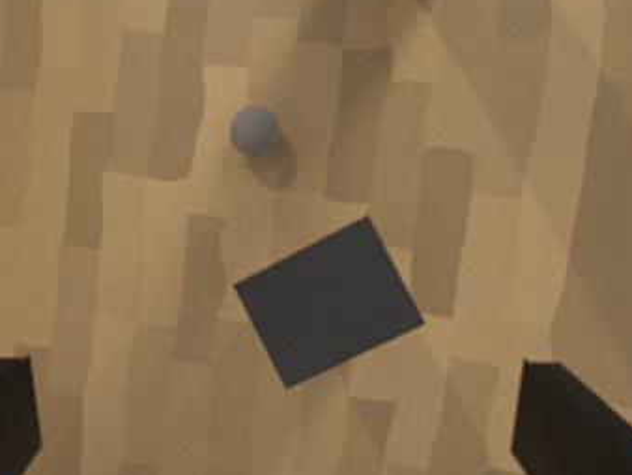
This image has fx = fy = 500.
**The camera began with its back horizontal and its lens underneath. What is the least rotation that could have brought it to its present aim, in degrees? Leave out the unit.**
4

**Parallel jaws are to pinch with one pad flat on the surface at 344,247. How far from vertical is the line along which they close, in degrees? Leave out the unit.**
0

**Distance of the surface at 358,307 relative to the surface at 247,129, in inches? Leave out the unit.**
7

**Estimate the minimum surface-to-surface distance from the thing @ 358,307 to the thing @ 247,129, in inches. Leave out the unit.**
3

